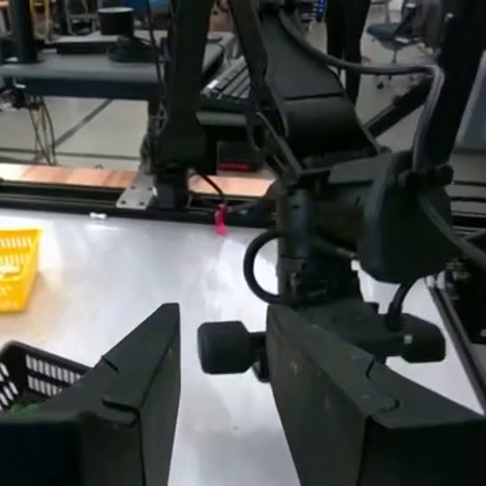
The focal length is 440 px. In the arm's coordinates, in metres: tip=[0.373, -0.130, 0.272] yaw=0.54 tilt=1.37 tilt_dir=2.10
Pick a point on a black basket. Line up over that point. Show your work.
Black basket: pixel (26, 375)
Where the gripper would land: below the image
Error right in the image ~ -0.153 m
Error up in the image ~ 0.205 m
Image right, in the arm's axes = (cos(yaw), sin(yaw)) = (cos(0.54), sin(0.54)) = (0.858, 0.514)
Image up, in the arm's axes = (-sin(yaw), cos(yaw)) = (-0.514, 0.858)
Move = error right * image right + error up * image up = -0.153 * (0.858, 0.514) + 0.205 * (-0.514, 0.858) = (-0.237, 0.097) m
New position = tip + move = (0.373, -0.130) + (-0.237, 0.097) = (0.136, -0.033) m
Length of the move = sqrt((-0.237)**2 + 0.097**2) = 0.256 m
Lined up before the move (within 0.02 m)? 0.256 >= 0.02, so no
